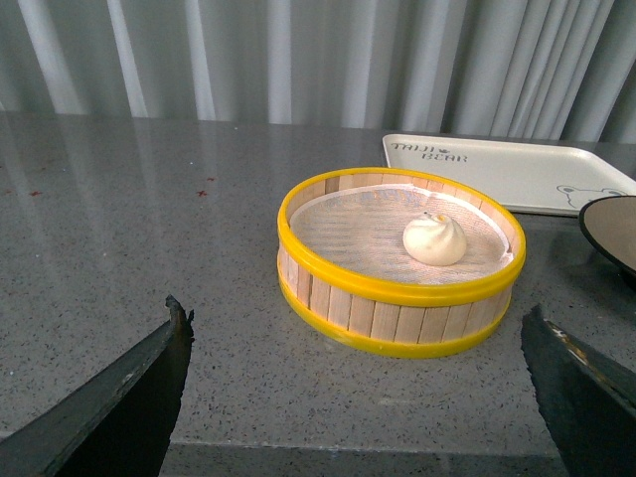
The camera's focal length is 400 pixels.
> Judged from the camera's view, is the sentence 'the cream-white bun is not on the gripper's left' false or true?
true
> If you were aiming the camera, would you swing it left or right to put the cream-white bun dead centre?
right
